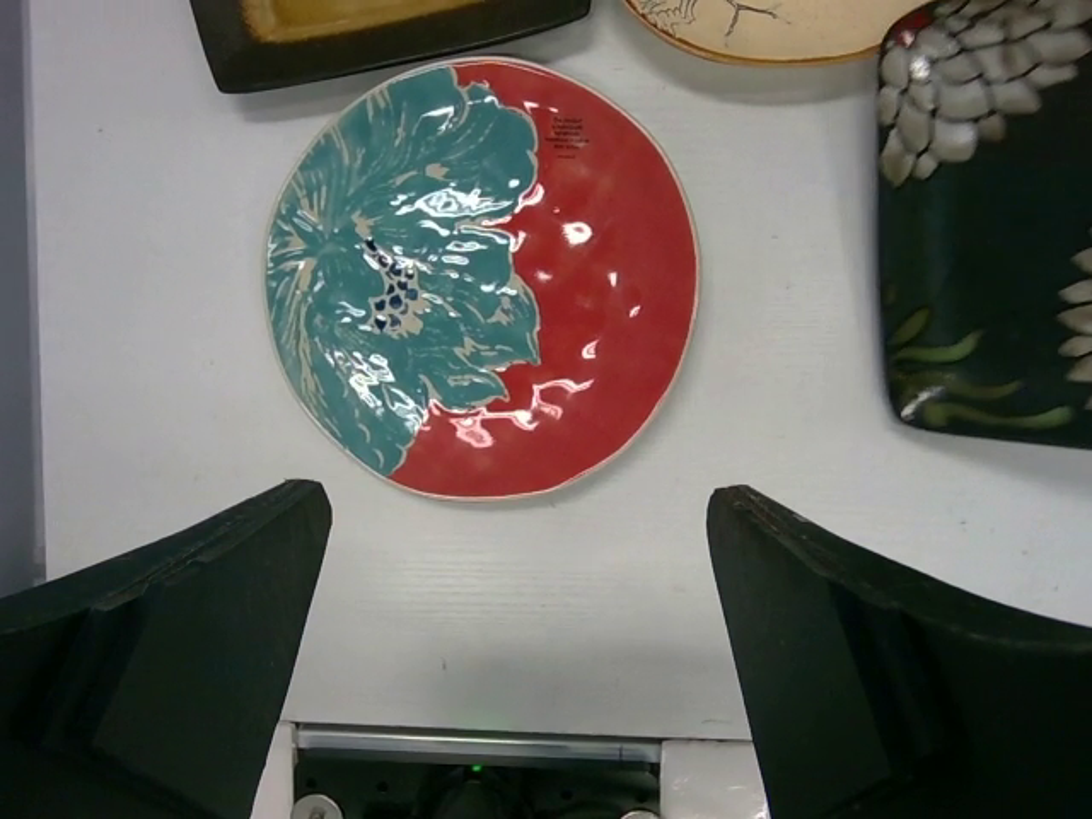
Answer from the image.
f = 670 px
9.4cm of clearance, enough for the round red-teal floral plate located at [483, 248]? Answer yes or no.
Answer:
No
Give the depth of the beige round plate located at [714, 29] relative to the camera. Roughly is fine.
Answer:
The distance between the lens and the beige round plate located at [714, 29] is 32cm.
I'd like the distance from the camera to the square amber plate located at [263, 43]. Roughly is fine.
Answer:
The square amber plate located at [263, 43] appears at a camera distance of 33cm.
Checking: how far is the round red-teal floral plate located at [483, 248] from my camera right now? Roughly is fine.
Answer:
The distance between the camera and the round red-teal floral plate located at [483, 248] comes out to 34cm.
